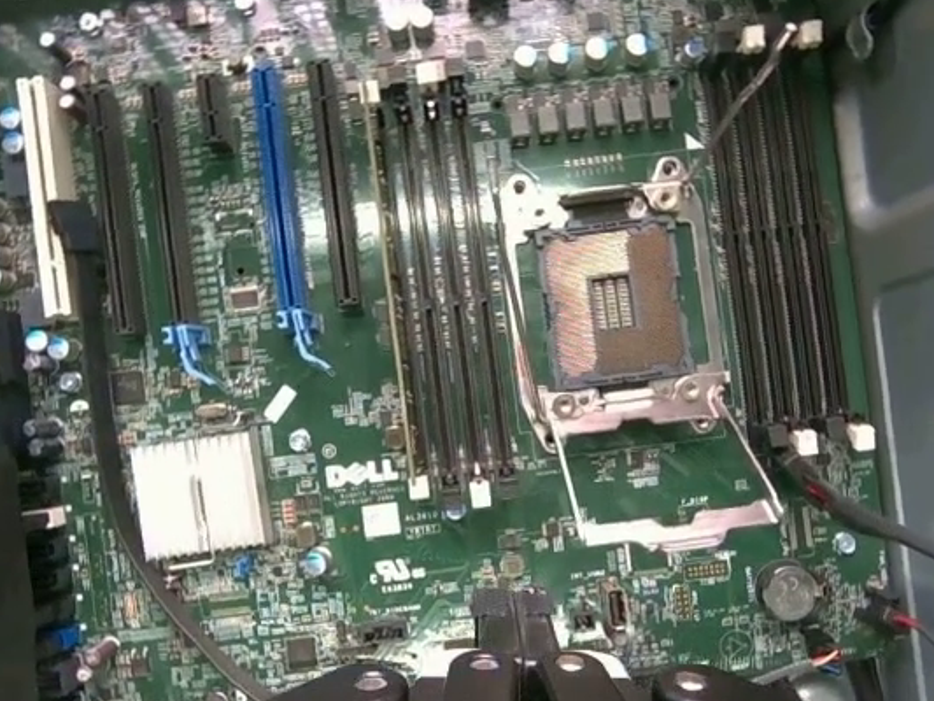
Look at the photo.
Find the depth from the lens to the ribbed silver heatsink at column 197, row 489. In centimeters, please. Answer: The camera is 24.4 centimeters from the ribbed silver heatsink at column 197, row 489.
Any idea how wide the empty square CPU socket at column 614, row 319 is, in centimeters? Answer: Maybe 4.9 centimeters.
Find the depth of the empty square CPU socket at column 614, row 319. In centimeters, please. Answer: Close to 25.3 centimeters.
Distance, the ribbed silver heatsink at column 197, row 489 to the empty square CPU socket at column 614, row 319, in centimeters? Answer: About 16.2 centimeters.
